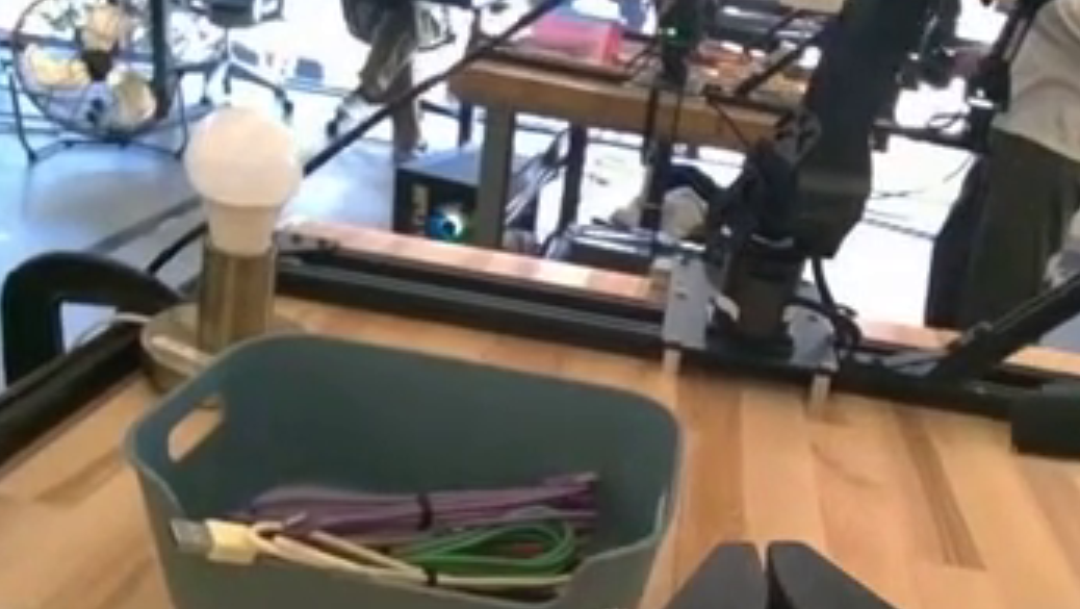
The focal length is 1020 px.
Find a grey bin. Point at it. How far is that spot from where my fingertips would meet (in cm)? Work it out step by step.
Where the fingertips would meet: pixel (768, 596), depth ≈ 11.0 cm
Grey bin: pixel (351, 413), depth ≈ 48.5 cm
Forward = object depth - fingertip depth = 48.5 - 11.0 = 37.5 cm
Right of the fingertips ≈ -16.5 cm
Down from the fingertips ≈ -2.2 cm
Distance = √(forward² + right² + down²) = √(37.5² + (-16.5)² + (-2.2)²) = 41.0 cm
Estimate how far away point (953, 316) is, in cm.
226.6
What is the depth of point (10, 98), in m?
3.873
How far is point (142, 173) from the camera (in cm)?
382.5
